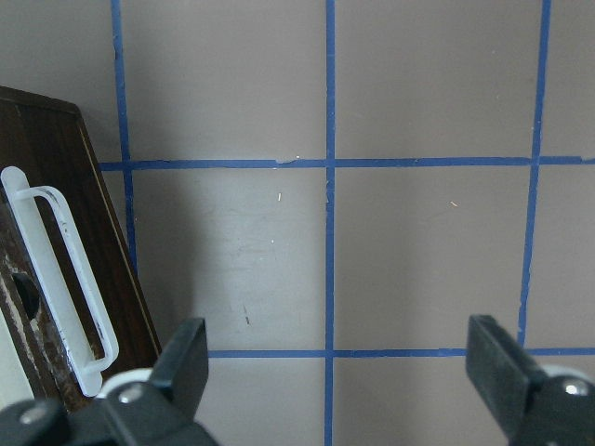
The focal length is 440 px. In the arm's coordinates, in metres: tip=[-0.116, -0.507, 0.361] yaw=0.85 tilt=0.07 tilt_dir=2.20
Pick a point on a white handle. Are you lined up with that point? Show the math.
White handle: pixel (21, 195)
Spot straight below the gripper: (317, 214)
Gap right in the picture ≈ -0.236 m
Gap up in the picture ≈ 0.039 m
Picture right, in the arm's axes = (cos(yaw), sin(yaw)) = (cos(0.85), sin(0.85)) = (0.660, 0.751)
Picture up, in the arm's axes = (-sin(yaw), cos(yaw)) = (-0.751, 0.660)
Move = gap right · picture right + gap up · picture up = -0.236 · (0.660, 0.751) + 0.039 · (-0.751, 0.660) = (-0.185, -0.151) m
New position = tip + move = (-0.116, -0.507) + (-0.185, -0.151) = (-0.301, -0.658) m
Length of the move = √((-0.185)² + (-0.151)²) = 0.239 m
Lined up (within 0.02 m)? 0.239 ≥ 0.02, so no
